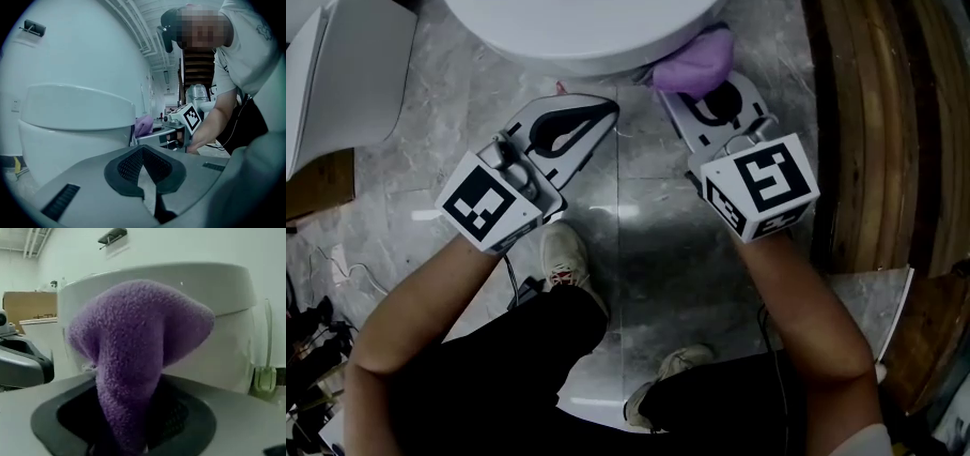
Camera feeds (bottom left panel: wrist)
(1) Where along the depth axis is the point at (39, 358), counting from the camera?
[A] 21 centimeters
[B] 11 centimeters
Solution: [B]
(2) What is the range offset of the point at (24, 256) behind the point at (230, 241)?
[A] 552 centimeters
[B] 117 centimeters
[C] 329 centimeters
[D] 196 centimeters
Solution: [D]
(3) How far away does the point at (47, 252) sit from the point where this was shot?
[A] 119 centimeters
[B] 206 centimeters
Solution: [B]
(4) Please tell me the depth of the point at (29, 378) as seen from the camera.
[A] 10 centimeters
[B] 38 centimeters
[C] 19 centimeters
Solution: [A]
(5) Estimate depth: the point at (44, 249).
[A] 223 centimeters
[B] 489 centimeters
Solution: [A]
